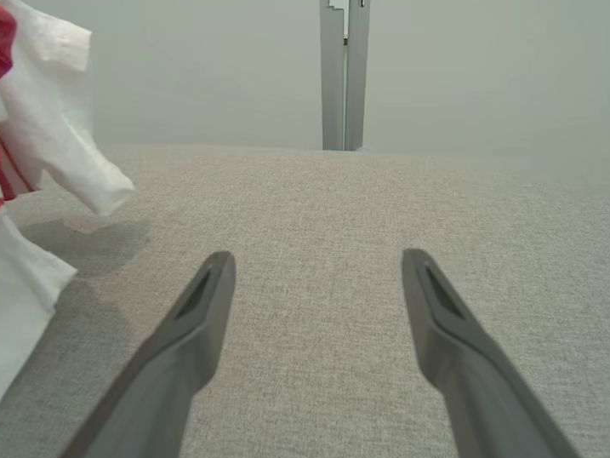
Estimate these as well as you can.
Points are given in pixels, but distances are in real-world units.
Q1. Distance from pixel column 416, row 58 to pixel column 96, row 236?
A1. 52.1 cm

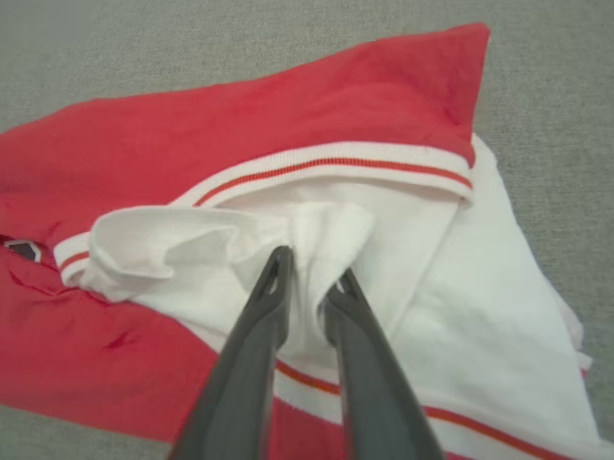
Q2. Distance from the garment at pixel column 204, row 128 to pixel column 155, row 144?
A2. 2.7 cm

